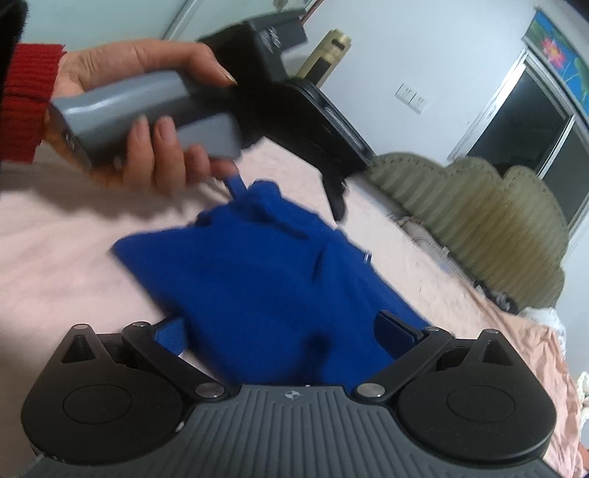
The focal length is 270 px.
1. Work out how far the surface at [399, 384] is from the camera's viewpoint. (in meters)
0.059m
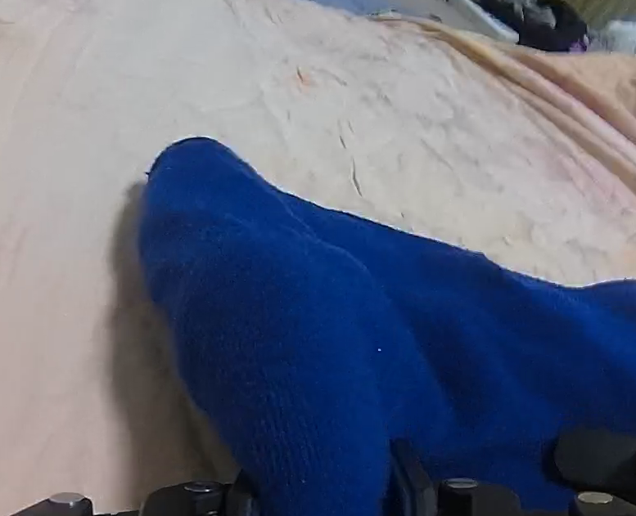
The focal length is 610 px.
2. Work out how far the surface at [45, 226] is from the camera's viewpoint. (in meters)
0.209m
